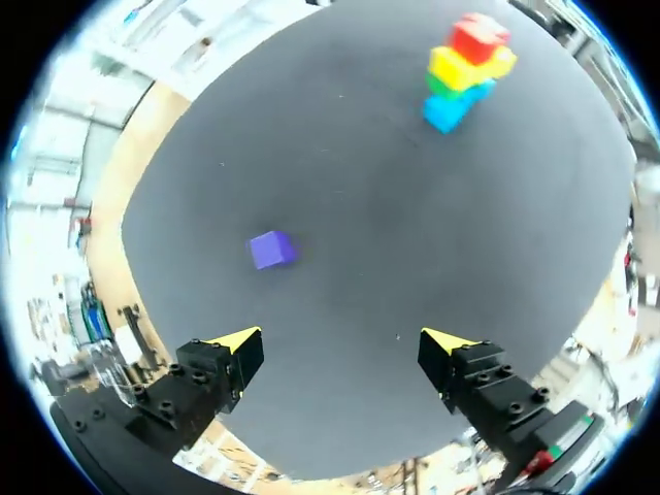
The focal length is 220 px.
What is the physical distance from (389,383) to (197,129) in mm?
435

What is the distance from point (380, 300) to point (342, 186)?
4.65 inches

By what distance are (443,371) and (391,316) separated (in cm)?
13.1

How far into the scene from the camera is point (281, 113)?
218 millimetres

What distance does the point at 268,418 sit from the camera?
234 mm

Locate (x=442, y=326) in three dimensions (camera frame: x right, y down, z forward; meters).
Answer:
(0.105, 0.076, 0.194)

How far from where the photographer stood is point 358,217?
0.207 meters

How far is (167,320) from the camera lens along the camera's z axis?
0.846ft

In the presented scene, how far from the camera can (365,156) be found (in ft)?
0.669

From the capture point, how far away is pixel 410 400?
0.200 meters

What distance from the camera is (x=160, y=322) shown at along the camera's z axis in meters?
0.262

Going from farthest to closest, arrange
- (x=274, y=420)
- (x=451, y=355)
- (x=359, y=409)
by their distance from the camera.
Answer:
1. (x=274, y=420)
2. (x=359, y=409)
3. (x=451, y=355)

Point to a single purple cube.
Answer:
(272, 250)

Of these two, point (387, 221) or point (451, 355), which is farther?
point (387, 221)

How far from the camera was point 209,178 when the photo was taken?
0.237 m

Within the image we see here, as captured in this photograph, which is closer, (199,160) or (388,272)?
(388,272)

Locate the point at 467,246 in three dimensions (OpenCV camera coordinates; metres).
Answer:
(0.126, -0.005, 0.188)

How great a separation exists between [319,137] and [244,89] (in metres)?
0.162
